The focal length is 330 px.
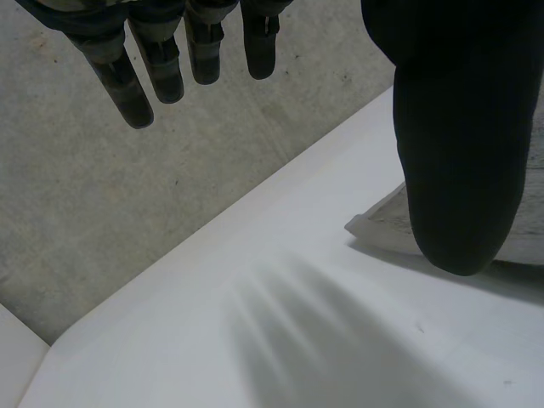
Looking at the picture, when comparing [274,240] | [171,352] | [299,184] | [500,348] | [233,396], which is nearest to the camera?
[500,348]

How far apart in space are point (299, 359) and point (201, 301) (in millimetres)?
188

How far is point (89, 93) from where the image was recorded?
56.9 centimetres

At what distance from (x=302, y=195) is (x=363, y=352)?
305 mm

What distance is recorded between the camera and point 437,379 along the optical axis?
0.503 feet

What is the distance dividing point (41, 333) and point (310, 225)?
55.6 cm

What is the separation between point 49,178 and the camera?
1.867ft

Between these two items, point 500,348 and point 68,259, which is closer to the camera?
point 500,348

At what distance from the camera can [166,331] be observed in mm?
359

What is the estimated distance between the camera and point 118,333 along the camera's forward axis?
0.438 metres

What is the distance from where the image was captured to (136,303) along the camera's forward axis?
498mm

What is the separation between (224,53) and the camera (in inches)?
24.87

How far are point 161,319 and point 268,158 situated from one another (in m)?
0.397

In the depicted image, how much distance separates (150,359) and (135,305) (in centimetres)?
18.7

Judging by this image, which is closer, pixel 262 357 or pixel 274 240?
pixel 262 357

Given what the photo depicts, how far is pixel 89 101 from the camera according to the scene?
57.1 cm

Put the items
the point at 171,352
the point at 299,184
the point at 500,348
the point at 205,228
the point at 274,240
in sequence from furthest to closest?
the point at 205,228 > the point at 299,184 > the point at 274,240 > the point at 171,352 > the point at 500,348

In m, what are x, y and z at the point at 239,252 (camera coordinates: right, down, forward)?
(-0.043, 0.059, 0.432)

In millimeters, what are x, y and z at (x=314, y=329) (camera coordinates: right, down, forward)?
(29, 84, 229)

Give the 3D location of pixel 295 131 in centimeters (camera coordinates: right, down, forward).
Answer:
(4.7, -15.9, 70.3)

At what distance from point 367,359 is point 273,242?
221mm

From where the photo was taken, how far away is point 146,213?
63.1 centimetres

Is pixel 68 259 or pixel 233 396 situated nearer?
pixel 233 396
